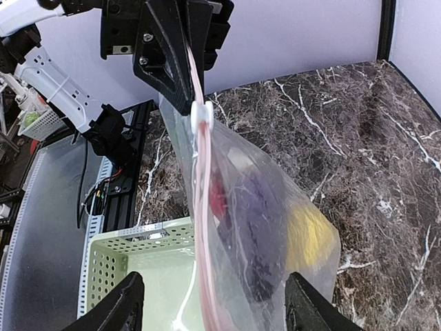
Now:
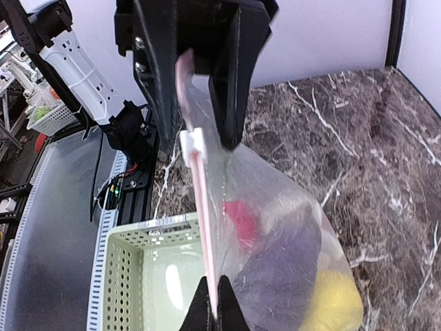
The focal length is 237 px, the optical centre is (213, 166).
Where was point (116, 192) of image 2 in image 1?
[102, 197]
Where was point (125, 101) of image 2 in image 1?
[103, 105]
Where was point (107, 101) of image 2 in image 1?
[84, 107]
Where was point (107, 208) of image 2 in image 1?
[93, 213]
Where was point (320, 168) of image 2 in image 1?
[304, 169]
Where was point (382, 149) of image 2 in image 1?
[372, 148]
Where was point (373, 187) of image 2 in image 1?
[360, 189]
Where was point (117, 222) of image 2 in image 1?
[103, 227]
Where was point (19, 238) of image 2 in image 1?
[13, 244]
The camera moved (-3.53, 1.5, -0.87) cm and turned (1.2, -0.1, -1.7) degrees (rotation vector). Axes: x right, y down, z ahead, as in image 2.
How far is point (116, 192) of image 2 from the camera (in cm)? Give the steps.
Same point in image 1: (102, 197)
Lens distortion: too large to triangulate
Depth by eye: about 51.2 cm
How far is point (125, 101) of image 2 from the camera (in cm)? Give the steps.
Same point in image 1: (103, 105)
Lens distortion: too large to triangulate
Depth by eye: about 44.0 cm
